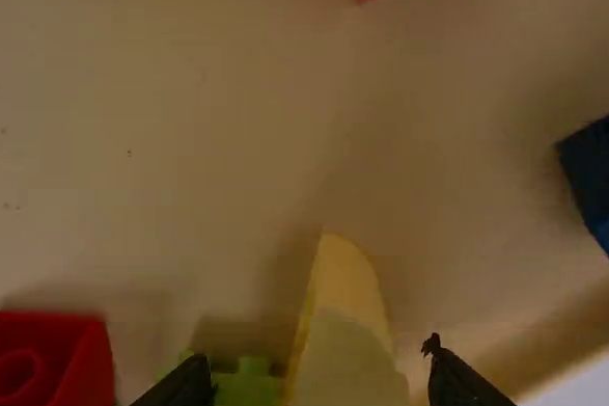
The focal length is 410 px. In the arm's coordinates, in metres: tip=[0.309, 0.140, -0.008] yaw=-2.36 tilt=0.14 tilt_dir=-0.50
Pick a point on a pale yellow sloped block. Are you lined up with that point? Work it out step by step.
Pale yellow sloped block: pixel (341, 388)
Where the gripper would land: (321, 373)
Offset right in the image ≈ 0.004 m
Offset up in the image ≈ 0.009 m, after correcting for the viewing angle (in raw pixels, the point is below the landing spot)
Image right, in the arm's axes = (cos(yaw), sin(yaw)) = (cos(-2.36), sin(-2.36)) = (-0.710, -0.704)
Image up, in the arm's axes = (-sin(yaw), cos(yaw)) = (0.704, -0.710)
Move = offset right × image right + offset up × image up = 0.004 × (-0.710, -0.704) + 0.009 × (0.704, -0.710) = (0.003, -0.009) m
New position = tip + move = (0.309, 0.140) + (0.003, -0.009) = (0.312, 0.131) m
Distance to move = √(0.003² + (-0.009)²) = 0.009 m
Lined up (within 0.02 m)? 0.009 < 0.02, so yes
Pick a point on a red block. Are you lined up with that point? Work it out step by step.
Red block: pixel (46, 383)
Where the gripper would land: (321, 373)
Offset right in the image ≈ -0.069 m
Offset up in the image ≈ -0.005 m
Image right, in the arm's axes = (cos(yaw), sin(yaw)) = (cos(-2.36), sin(-2.36)) = (-0.710, -0.704)
Image up, in the arm's axes = (-sin(yaw), cos(yaw)) = (0.704, -0.710)
Move = offset right × image right + offset up × image up = -0.069 × (-0.710, -0.704) + (-0.005) × (0.704, -0.710) = (0.045, 0.052) m
New position = tip + move = (0.309, 0.140) + (0.045, 0.052) = (0.354, 0.192) m
Distance to move = √(0.045² + 0.052²) = 0.069 m
Lined up (within 0.02 m)? 0.069 ≥ 0.02, so no
